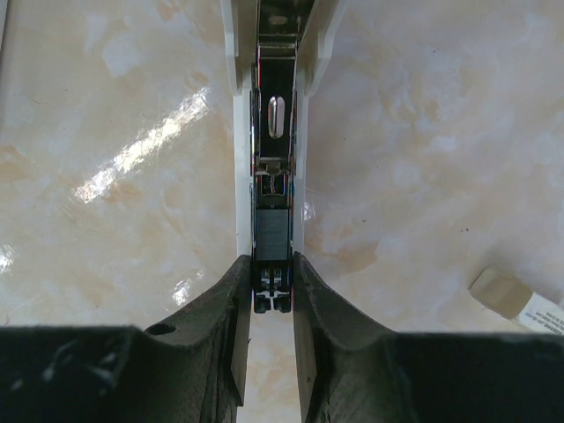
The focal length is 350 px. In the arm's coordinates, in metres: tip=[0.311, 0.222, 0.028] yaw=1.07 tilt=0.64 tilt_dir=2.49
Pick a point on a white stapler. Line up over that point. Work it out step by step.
White stapler: at (271, 132)
Where the gripper would land: (273, 261)
Gap right in the picture ≈ -0.003 m
Gap up in the picture ≈ 0.054 m
Picture right, in the arm's axes = (cos(yaw), sin(yaw)) = (cos(1.07), sin(1.07)) = (0.480, 0.877)
Picture up, in the arm's axes = (-sin(yaw), cos(yaw)) = (-0.877, 0.480)
Move = gap right · picture right + gap up · picture up = -0.003 · (0.480, 0.877) + 0.054 · (-0.877, 0.480) = (-0.049, 0.023) m
Goal = tip + move = (0.311, 0.222) + (-0.049, 0.023) = (0.262, 0.245) m
Distance to move = √((-0.049)² + 0.023²) = 0.054 m
Lined up before moving (within 0.02 m)? 0.054 ≥ 0.02, so no
